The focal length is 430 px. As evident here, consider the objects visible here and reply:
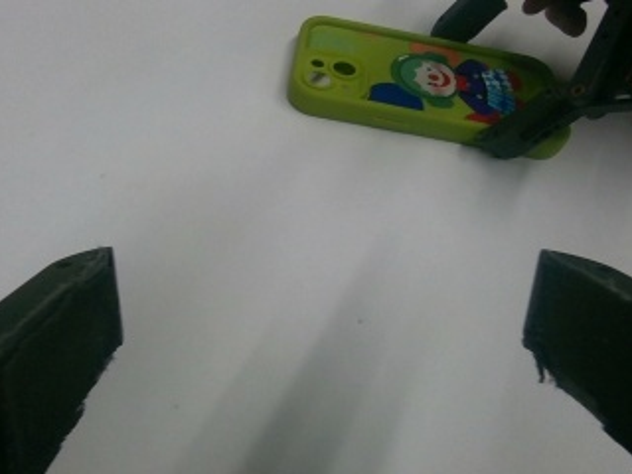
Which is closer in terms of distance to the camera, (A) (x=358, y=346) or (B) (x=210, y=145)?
(A) (x=358, y=346)

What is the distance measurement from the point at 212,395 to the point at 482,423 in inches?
3.80

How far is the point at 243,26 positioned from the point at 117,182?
0.451 ft

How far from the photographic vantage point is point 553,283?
8.9 cm

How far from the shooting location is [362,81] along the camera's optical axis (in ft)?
0.76

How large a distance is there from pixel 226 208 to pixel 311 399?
8.7 centimetres

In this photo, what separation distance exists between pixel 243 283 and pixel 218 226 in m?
0.03

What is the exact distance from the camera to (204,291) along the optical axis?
0.16 metres

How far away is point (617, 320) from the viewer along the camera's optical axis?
7.6 centimetres

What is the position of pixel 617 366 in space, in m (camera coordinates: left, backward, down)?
(-0.051, -0.076, 0.022)

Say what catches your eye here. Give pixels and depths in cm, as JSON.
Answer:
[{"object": "case", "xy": [419, 83], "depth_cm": 23.9}]

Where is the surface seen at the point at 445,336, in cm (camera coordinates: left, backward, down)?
(-5.0, -17.3, 3.9)

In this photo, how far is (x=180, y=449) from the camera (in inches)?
5.26

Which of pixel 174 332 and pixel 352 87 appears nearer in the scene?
pixel 174 332

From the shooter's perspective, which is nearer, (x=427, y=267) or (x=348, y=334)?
(x=348, y=334)

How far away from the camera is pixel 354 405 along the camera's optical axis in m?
0.15

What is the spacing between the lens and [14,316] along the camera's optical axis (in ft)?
0.20

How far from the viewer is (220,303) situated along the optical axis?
0.16 meters
